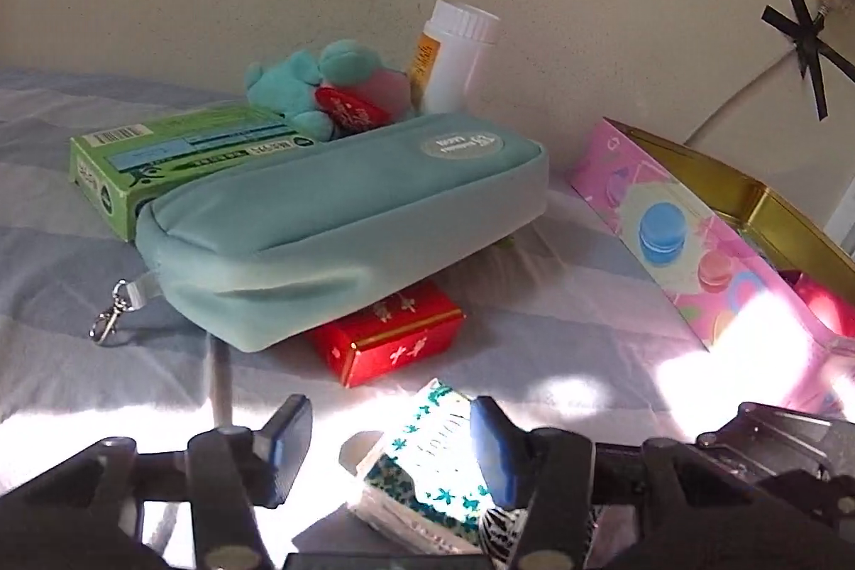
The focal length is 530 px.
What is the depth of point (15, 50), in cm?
34.2
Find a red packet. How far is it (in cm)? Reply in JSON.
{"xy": [825, 304], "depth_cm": 31.0}
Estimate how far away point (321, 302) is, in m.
0.183
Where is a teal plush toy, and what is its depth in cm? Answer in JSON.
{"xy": [321, 74], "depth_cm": 27.8}
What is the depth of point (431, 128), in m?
0.286
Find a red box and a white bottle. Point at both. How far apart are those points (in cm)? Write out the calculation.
Red box: at (387, 333), depth ≈ 19.8 cm
White bottle: at (458, 53), depth ≈ 29.9 cm
Offset across the image ≈ 16.5 cm
Depth offset = 29.9 - 19.8 = 10.1 cm
Distance = √(offset across the image² + depth offset²) = √(16.5² + 10.1²) = 19.3 cm
